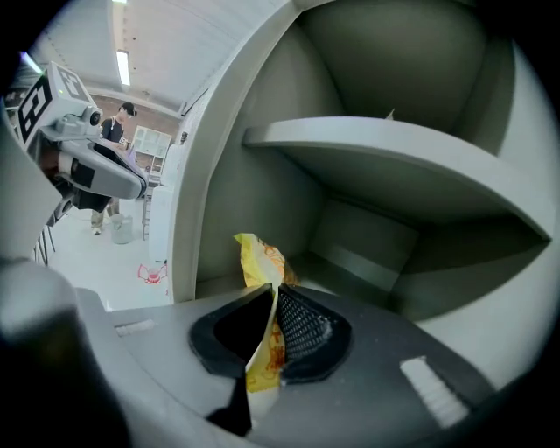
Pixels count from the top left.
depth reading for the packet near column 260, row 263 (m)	0.126
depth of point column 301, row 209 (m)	0.303
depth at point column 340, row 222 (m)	0.396
